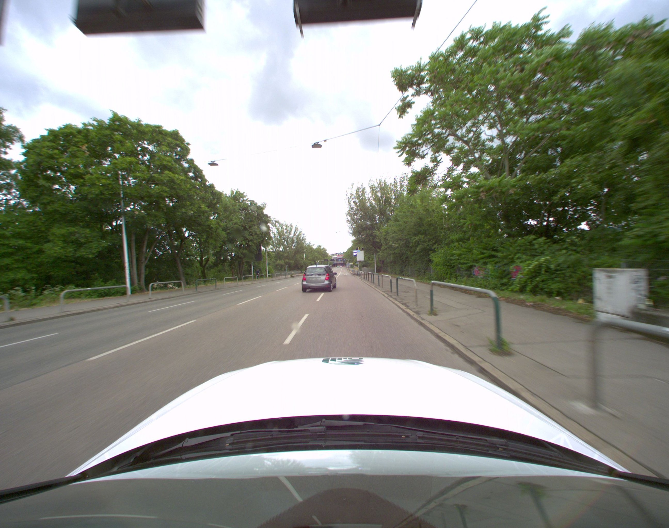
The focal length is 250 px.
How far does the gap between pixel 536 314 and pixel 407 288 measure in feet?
27.0

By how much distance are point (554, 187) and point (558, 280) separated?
234 inches

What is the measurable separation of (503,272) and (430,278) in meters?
9.86

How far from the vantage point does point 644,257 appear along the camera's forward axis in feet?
20.6

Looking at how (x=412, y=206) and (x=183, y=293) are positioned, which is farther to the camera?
(x=412, y=206)

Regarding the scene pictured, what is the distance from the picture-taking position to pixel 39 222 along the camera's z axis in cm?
1573

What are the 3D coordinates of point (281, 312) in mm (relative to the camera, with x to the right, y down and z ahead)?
(-1889, 1620, 8257)

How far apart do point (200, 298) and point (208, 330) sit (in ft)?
28.1

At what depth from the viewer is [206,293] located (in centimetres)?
1795

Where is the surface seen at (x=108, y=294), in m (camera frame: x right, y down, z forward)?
(-15.22, 2.09, 16.48)

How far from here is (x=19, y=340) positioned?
599 centimetres

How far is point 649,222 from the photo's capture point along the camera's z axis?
5853 mm

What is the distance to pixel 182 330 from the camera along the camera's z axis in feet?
20.0

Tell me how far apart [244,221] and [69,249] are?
20.5 m

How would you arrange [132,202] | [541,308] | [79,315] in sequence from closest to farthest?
1. [541,308]
2. [79,315]
3. [132,202]

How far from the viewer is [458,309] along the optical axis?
756 centimetres

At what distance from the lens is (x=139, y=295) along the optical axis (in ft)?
53.0

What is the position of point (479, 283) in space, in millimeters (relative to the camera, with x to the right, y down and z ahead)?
(6143, 913, 10991)

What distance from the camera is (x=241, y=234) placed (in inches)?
1358

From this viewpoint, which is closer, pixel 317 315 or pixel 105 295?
pixel 317 315

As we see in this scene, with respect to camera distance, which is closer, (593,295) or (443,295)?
(593,295)

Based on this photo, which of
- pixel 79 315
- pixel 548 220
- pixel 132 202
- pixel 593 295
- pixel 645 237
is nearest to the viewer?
pixel 593 295

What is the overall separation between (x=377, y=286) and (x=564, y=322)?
11.6 metres
